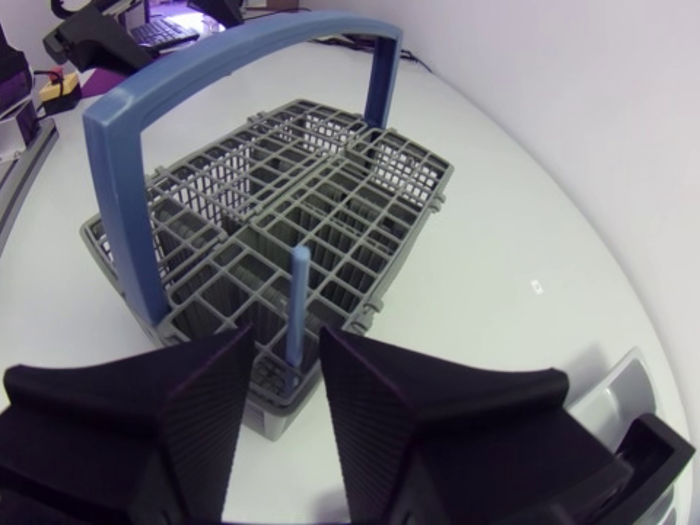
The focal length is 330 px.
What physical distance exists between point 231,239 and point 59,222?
0.959ft

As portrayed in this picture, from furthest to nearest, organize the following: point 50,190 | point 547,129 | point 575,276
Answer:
point 547,129 > point 575,276 > point 50,190

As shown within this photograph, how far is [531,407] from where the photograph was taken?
0.049 meters

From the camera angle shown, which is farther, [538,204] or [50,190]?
[538,204]

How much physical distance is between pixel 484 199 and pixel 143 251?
0.446 m

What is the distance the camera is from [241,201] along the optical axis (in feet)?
0.575

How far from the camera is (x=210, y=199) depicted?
0.544 ft

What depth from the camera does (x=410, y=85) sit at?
694mm

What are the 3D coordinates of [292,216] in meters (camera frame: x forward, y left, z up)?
(0.175, 0.031, 0.025)

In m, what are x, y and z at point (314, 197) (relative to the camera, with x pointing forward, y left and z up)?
(0.185, 0.020, 0.037)

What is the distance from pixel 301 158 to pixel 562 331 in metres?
0.337

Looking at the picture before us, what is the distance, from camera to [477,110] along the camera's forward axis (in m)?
0.689

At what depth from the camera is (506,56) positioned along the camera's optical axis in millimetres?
572

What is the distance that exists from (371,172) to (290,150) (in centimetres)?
5.5

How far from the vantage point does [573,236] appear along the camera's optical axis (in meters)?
0.446

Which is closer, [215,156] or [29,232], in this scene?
[215,156]

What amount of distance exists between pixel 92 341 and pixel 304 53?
818 mm

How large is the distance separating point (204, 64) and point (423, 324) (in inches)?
10.47

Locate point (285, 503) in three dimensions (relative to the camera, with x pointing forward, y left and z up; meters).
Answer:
(0.177, 0.035, -0.163)

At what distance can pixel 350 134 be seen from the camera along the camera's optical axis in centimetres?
23.8

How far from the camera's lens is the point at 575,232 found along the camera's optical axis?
45.5 centimetres

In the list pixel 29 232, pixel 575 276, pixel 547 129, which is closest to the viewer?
pixel 29 232
